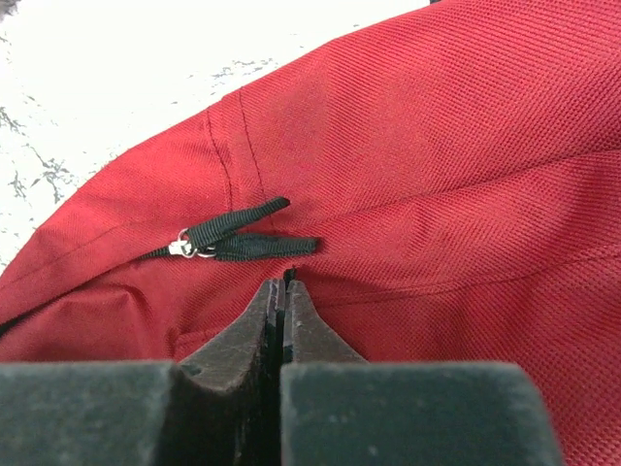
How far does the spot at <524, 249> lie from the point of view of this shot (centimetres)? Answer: 12.3 cm from the camera.
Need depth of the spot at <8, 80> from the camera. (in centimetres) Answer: Looks like 28.2 cm.
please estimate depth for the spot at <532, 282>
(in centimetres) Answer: Estimated at 12.1 cm.
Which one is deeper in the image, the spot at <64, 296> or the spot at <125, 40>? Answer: I think the spot at <125, 40>.
